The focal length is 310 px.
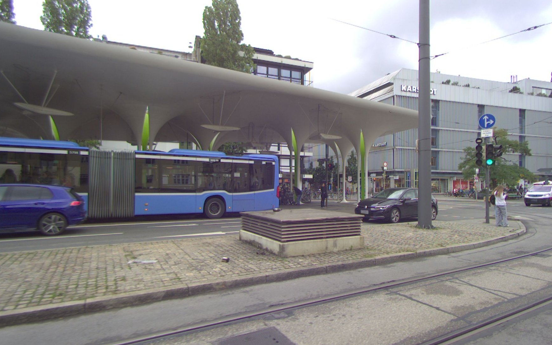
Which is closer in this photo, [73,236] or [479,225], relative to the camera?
[73,236]

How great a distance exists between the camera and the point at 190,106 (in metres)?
20.3

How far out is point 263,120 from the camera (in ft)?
85.4

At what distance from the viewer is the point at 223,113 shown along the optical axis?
2339 centimetres

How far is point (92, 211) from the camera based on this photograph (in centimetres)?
945

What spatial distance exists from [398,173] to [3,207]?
58.4 m

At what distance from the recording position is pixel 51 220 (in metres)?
8.99

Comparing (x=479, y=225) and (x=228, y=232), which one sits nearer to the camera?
(x=228, y=232)

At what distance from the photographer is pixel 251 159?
1535cm

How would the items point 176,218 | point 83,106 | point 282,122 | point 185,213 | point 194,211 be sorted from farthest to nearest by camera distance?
1. point 282,122
2. point 83,106
3. point 185,213
4. point 194,211
5. point 176,218

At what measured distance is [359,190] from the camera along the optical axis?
1023 inches

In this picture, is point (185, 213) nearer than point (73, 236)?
No

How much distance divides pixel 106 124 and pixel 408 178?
146 ft

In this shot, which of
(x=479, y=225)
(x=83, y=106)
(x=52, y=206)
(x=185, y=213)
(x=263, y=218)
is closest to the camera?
(x=263, y=218)

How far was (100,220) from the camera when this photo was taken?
10029 mm

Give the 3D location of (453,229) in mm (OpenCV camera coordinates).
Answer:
(5254, 1627, 9002)

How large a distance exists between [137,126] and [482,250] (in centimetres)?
1788

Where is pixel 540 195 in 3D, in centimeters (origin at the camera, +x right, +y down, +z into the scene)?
(2333, 193, 2657)

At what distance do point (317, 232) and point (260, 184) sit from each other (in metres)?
9.64

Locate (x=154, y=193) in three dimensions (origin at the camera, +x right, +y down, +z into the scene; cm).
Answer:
(-508, 85, 1323)

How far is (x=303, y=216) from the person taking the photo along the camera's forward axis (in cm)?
583

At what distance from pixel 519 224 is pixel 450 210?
7140 millimetres

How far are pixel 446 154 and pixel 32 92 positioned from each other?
204ft
